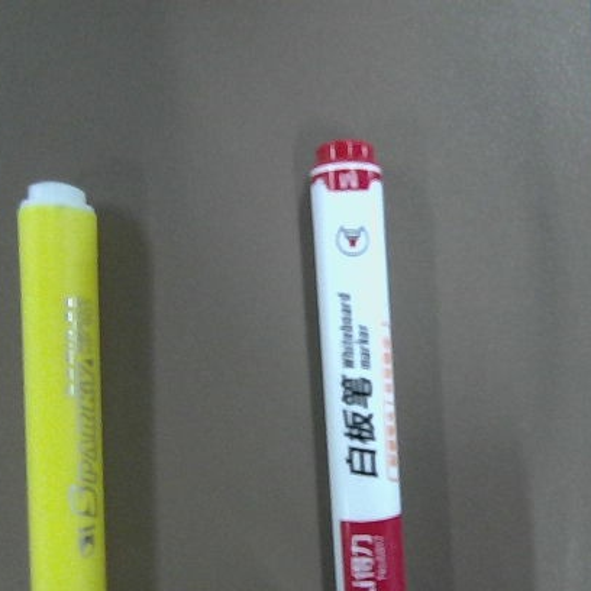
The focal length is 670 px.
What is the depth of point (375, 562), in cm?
14.6
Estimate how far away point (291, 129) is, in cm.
15.6
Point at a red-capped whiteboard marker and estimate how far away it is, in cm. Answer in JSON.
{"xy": [348, 213], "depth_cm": 14.5}
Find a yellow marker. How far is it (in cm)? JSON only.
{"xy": [58, 242], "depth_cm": 14.4}
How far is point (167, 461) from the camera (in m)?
0.157
